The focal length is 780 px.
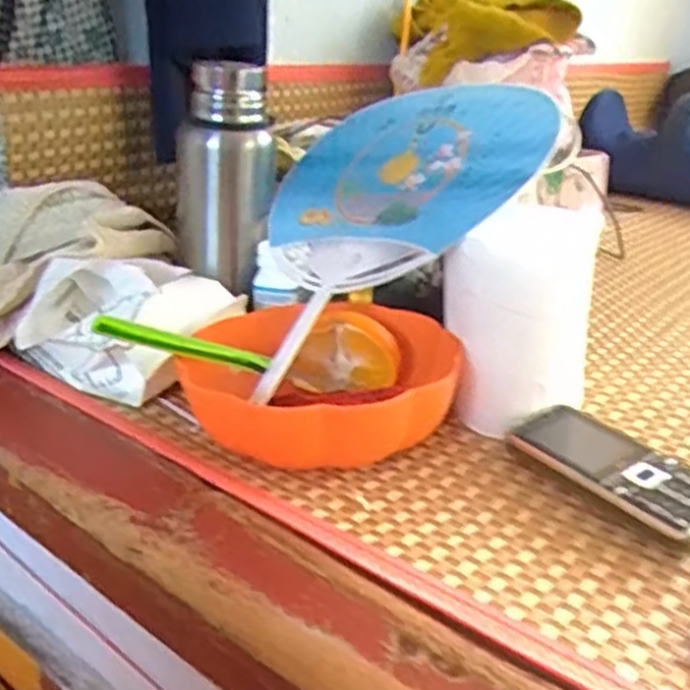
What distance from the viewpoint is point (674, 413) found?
50.0 cm

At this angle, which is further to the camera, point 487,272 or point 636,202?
point 636,202

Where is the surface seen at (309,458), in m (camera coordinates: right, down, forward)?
(-0.020, 0.064, 0.440)

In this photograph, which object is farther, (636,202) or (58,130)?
(636,202)

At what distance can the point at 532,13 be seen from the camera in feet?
2.970

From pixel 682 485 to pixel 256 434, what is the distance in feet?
0.768

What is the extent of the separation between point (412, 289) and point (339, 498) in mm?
201

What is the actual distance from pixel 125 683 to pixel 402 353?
10.62 inches

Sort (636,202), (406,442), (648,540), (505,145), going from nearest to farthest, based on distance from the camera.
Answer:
(648,540)
(406,442)
(505,145)
(636,202)

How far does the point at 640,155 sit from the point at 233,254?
753 millimetres

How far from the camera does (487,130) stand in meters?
0.524

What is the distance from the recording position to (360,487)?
1.445 ft

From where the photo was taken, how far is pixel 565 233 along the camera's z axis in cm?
47.8

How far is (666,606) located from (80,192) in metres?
0.538

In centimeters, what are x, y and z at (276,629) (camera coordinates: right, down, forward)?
(-2.8, 11.8, 32.6)

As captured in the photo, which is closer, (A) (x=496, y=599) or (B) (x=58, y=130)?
(A) (x=496, y=599)

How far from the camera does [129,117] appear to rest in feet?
2.446

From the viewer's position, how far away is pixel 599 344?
1.976ft

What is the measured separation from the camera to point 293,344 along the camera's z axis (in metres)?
0.493

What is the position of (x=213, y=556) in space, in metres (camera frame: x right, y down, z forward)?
(-0.060, 0.098, 0.361)

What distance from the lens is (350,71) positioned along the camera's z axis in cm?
93.0

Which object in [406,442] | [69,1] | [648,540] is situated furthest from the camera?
[69,1]

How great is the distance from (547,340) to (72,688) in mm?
361
